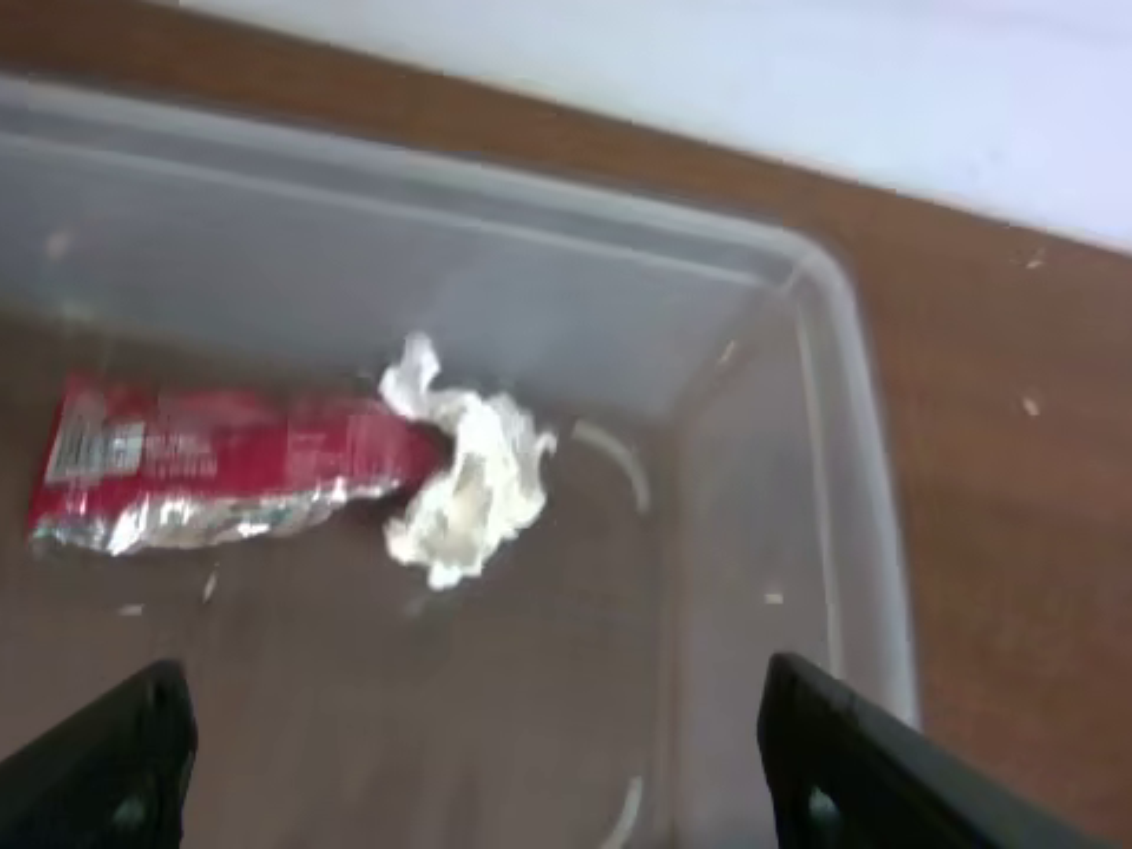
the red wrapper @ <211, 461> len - 11cm
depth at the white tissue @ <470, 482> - 24cm
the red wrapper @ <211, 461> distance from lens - 24cm
